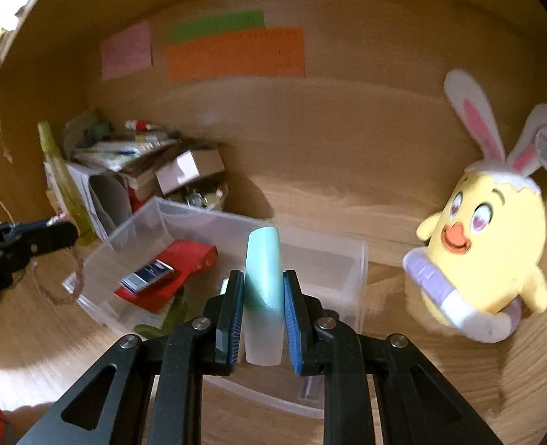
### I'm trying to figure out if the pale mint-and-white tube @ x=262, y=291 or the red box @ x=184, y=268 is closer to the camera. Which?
the pale mint-and-white tube

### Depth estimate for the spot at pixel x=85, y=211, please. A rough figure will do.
30 centimetres

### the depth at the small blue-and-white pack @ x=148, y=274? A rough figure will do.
20 centimetres

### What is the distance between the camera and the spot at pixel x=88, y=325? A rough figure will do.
20 centimetres

